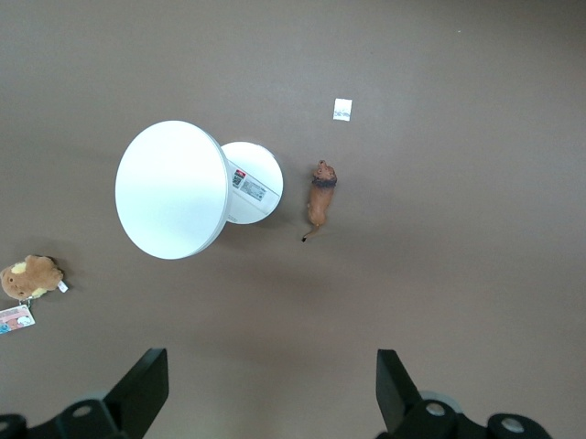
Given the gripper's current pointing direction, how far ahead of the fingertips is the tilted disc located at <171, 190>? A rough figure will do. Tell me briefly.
Roughly 133 mm.
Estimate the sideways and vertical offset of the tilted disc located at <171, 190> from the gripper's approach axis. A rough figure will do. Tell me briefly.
Go 92 mm left and 78 mm up.
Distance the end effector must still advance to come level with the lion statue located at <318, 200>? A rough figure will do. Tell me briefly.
Estimated 332 mm.
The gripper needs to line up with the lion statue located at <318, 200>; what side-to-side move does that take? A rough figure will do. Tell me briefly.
That's 40 mm right.
